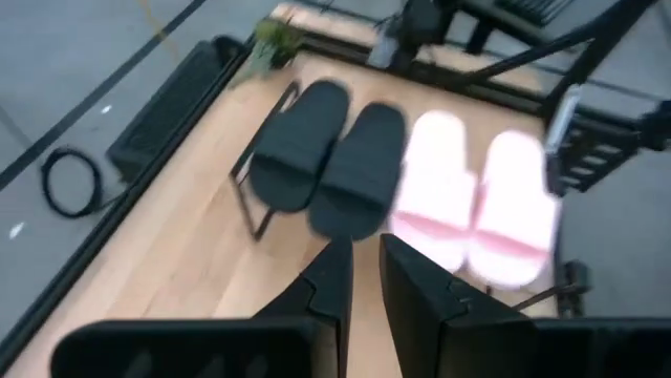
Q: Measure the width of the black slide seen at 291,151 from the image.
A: 3.4 in
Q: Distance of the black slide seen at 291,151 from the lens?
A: 16.4 in
